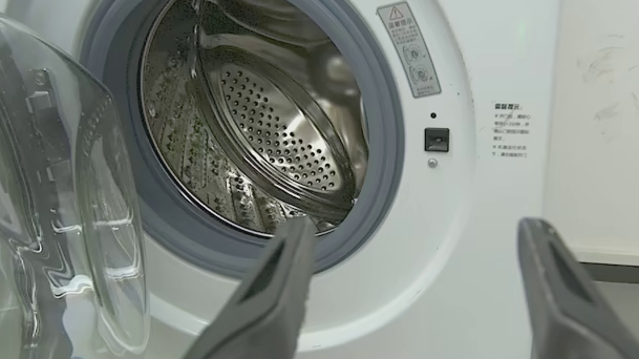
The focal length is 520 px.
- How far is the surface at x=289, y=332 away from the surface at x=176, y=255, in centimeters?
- Around 55.2 cm.
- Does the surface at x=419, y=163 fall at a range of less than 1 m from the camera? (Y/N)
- Y
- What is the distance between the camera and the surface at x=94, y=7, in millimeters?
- 543 mm.
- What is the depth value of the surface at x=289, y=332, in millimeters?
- That's 92 mm.
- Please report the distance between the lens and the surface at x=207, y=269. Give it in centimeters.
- I'd estimate 61.2 cm.
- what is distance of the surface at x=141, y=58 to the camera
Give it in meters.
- Depth: 0.603 m.
